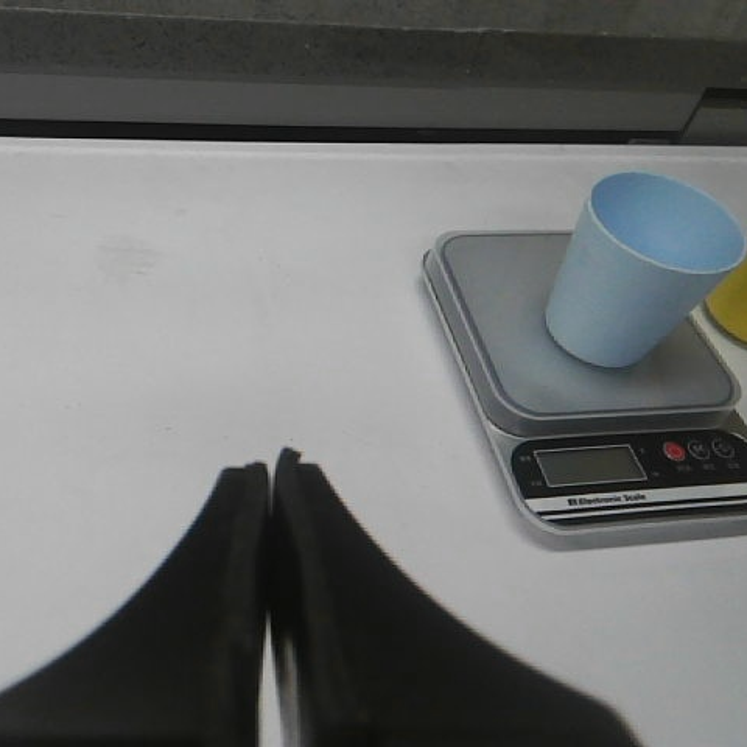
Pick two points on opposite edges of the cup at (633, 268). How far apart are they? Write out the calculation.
Physical size ~ 7.1 cm
Edge pixels: (580, 215), (683, 318)
Size in the image = sqrt((683 - 580)**2 + (318 - 215)**2) = 146 px
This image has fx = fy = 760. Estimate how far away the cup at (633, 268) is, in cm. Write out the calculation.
Distance = focal length * physical size / size in the image = 760 * 7.1 / 146 = 37.0 cm
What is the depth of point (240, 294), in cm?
47.6
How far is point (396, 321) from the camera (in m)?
0.475
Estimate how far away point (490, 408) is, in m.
0.404
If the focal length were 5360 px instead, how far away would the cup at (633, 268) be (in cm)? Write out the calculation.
Distance = focal length * physical size / size in the image = 5360 * 7.1 / 146 = 260.7 cm
